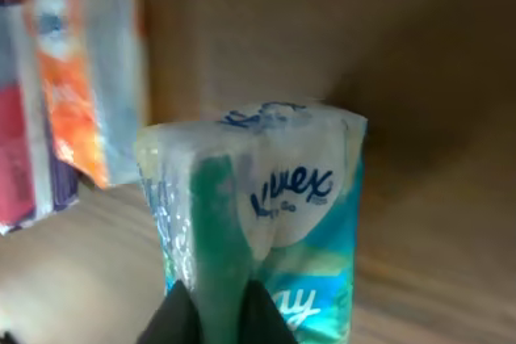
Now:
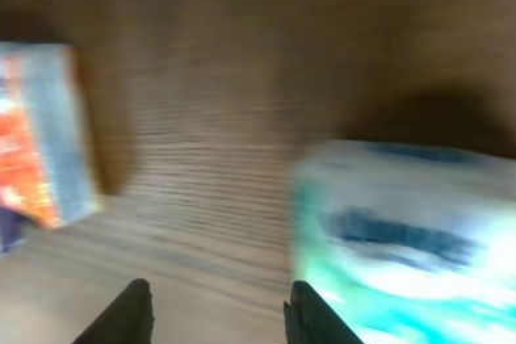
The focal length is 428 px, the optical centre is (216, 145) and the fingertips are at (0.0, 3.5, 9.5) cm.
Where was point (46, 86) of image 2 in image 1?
[105, 30]
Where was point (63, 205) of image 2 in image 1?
[111, 163]
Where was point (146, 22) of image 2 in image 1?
out of view
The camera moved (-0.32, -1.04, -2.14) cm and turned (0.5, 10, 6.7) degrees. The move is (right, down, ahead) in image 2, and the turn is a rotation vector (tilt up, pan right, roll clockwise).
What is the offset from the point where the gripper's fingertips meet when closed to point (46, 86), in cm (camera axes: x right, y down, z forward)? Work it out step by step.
Match in image 1: (105, 30)
Lens distortion: small
Without the rotation = (105, 30) rotated by (-0.5, -10, -6.7) degrees = (7, 46)
Disparity in y = 46 - 86 = -40 px
Pixels from centre = 46 - 145 = -99 px
Depth = (focal length * move down - pixels from centre * move ahead) / disparity = (428 * (-1.04) - (-99) * (-2.14)) / (-40) = (-445.12 - 211.86) / (-40) = -656.98 / (-40) = 16.4 cm
Right of the camera = (x - centre x) * depth / focal length = (46 - 216) * 16.4 / 428 = -6.5 cm
Down from the camera = (y - centre y) * depth / focal length = (86 - 145) * 16.4 / 428 = -2.3 cm
Offset = (right, down, depth) - fingertips = (-6.5, -2.3, 16.4) - (0.0, 3.5, 9.5) = (-6.5, -5.8, 6.9) cm
Would the fingertips close on that exact spot? no
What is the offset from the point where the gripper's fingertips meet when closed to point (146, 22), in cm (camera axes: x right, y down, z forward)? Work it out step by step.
Match in image 1: out of view, so can't triangulate
Depth by eye ≈ 14.6 cm
Right of the camera = (x - centre x) * depth / focal length = (146 - 216) * 14.6 / 428 = -2.4 cm
Down from the camera = (y - centre y) * depth / focal length = (22 - 145) * 14.6 / 428 = -4.2 cm
Offset = (right, down, depth) - fingertips = (-2.4, -4.2, 14.6) - (0.0, 3.5, 9.5) = (-2.4, -7.7, 5.1) cm
Would the fingertips close on that exact spot? no
